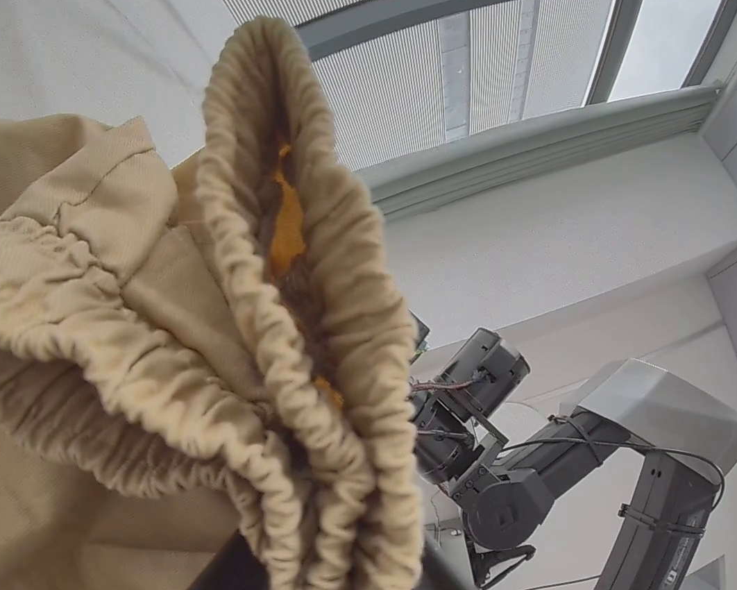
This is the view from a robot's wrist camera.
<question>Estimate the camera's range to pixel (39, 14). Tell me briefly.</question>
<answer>6 in from the camera.</answer>
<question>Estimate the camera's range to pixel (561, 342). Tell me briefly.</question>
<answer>93 in from the camera.</answer>
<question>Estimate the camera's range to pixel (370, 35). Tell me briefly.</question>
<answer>42 in from the camera.</answer>
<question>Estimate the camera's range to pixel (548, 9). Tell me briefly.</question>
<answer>44 in from the camera.</answer>
